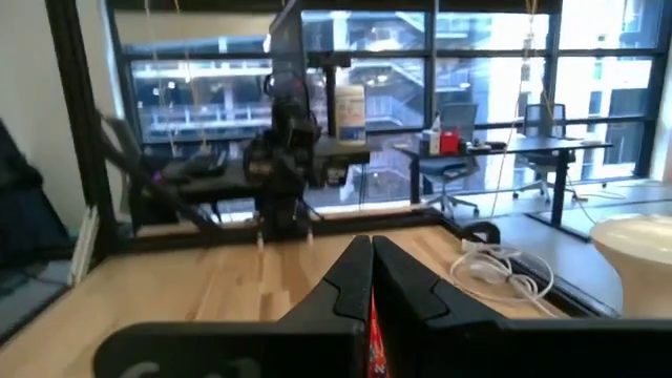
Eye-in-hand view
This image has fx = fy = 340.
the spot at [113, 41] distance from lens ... 3015 millimetres.
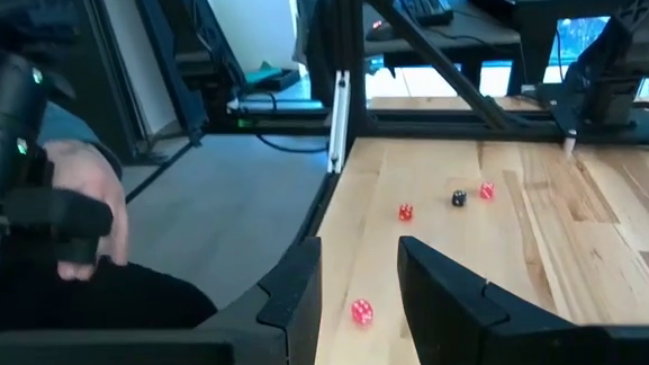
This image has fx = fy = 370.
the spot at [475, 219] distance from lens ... 402 millimetres.
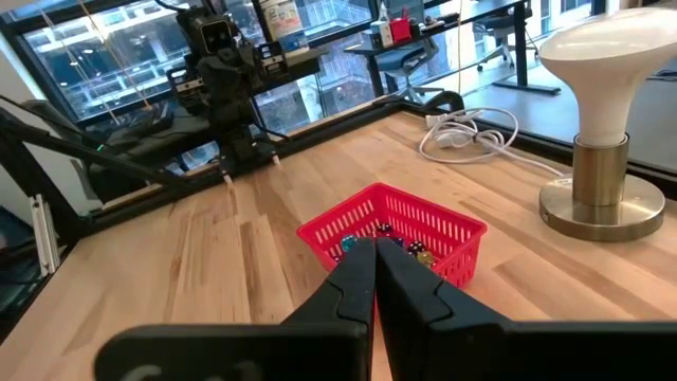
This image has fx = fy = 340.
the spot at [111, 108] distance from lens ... 3080 millimetres.
